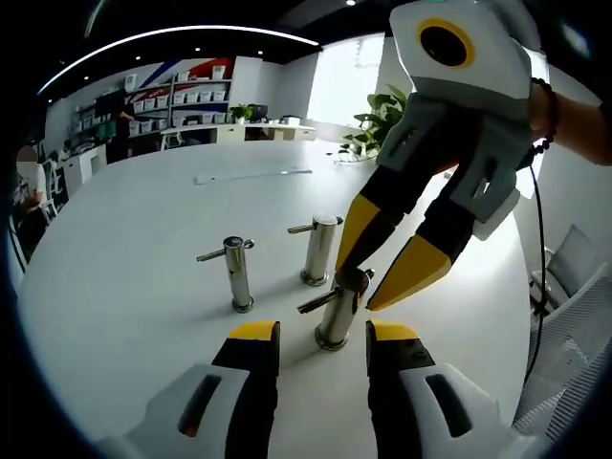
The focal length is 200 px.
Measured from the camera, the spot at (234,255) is 11.7 cm away.
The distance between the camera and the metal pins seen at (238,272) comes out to 12.5 cm.
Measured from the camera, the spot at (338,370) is 11.6 cm away.
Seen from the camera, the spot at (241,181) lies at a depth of 39.3 cm.
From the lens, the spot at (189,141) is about 335.6 cm away.
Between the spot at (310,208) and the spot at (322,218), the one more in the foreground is the spot at (322,218).
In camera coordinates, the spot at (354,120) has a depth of 316.5 cm.
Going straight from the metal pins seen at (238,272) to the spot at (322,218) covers 7.6 cm.
